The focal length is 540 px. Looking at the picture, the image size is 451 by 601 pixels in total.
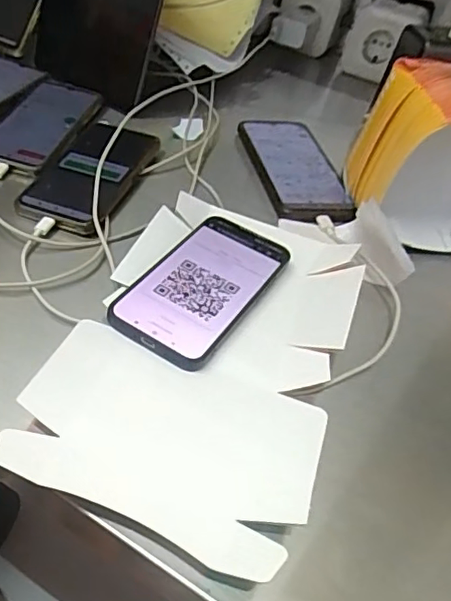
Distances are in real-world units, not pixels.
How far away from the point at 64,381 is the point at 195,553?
0.13 meters

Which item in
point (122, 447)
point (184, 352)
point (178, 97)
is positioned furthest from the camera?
point (178, 97)

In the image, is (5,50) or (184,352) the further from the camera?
(5,50)

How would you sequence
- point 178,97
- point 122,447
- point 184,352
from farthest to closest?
1. point 178,97
2. point 184,352
3. point 122,447

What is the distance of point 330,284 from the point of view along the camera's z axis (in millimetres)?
464

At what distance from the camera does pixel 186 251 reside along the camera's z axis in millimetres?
447

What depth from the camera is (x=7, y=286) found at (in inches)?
15.38

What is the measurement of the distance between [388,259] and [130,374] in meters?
0.24

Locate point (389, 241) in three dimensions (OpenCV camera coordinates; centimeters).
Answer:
(12.1, -4.1, 47.5)

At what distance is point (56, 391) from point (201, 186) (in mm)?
307

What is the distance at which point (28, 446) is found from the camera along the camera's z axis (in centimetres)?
28.0

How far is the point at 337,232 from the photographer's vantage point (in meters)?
0.54

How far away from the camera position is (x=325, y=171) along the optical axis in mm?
598

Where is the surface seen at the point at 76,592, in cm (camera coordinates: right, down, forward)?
(-23.4, 46.2, 77.1)

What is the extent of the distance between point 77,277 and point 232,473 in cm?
20.3

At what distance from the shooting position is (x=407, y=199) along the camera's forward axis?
23.48 inches

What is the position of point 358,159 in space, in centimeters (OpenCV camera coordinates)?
(11.5, -12.7, 57.0)

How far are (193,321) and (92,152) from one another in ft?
0.79

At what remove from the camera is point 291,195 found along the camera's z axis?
21.87 inches

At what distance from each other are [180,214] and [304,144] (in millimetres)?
204

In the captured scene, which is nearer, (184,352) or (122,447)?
(122,447)

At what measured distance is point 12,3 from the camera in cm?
88.3
